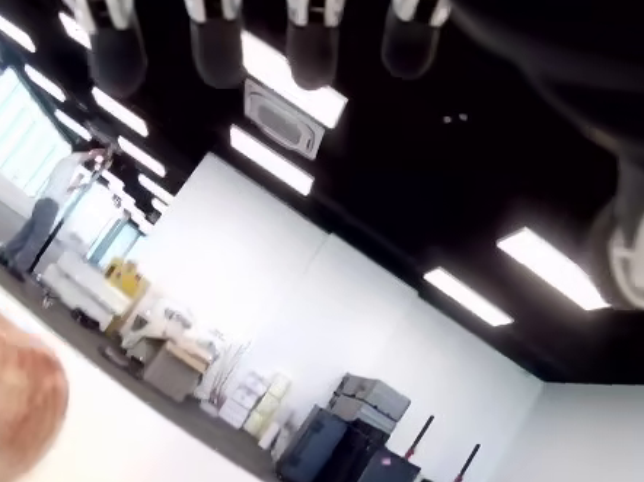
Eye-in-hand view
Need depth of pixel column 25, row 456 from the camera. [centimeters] roughly 17.7 centimeters
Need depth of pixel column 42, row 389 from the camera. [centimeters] roughly 18.4 centimeters
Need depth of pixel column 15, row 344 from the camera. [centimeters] roughly 18.3 centimeters
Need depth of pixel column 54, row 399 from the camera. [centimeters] roughly 18.8 centimeters
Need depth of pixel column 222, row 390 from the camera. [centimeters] roughly 396.3 centimeters
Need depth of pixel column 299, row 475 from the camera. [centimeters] roughly 332.0 centimeters
